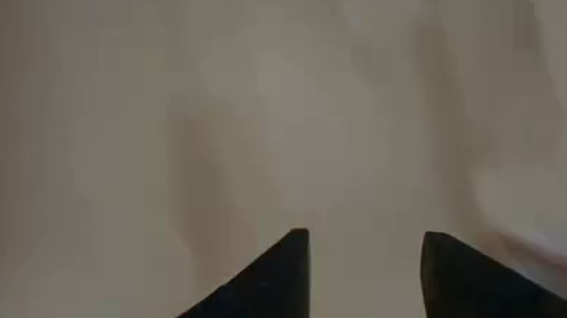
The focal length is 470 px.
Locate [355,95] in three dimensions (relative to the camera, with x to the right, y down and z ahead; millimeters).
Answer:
(35, -31, 222)

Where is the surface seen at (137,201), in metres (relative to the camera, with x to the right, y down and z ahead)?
(-0.069, 0.020, 0.227)

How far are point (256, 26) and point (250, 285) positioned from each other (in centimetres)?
18.0

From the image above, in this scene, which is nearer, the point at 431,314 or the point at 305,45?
the point at 431,314

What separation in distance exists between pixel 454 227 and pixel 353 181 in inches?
2.01

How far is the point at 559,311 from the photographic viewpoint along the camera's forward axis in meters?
0.062

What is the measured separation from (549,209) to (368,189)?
85 millimetres

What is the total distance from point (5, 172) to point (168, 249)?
0.294ft

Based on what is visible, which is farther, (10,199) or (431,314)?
(10,199)

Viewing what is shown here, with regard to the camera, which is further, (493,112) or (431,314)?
(493,112)

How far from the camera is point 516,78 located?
8.41 inches

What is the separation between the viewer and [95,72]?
24.0cm

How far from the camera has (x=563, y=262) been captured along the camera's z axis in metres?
0.199

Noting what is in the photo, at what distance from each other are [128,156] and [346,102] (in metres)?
0.108

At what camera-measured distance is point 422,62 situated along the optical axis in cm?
22.0

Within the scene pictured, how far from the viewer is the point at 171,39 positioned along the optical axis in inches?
9.37

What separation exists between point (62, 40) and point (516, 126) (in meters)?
0.227

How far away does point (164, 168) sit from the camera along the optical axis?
22.8cm

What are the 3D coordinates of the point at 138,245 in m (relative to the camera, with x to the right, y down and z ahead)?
(-0.067, 0.041, 0.224)

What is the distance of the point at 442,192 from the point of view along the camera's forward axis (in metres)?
0.210

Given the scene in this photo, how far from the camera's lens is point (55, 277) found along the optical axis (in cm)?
22.6
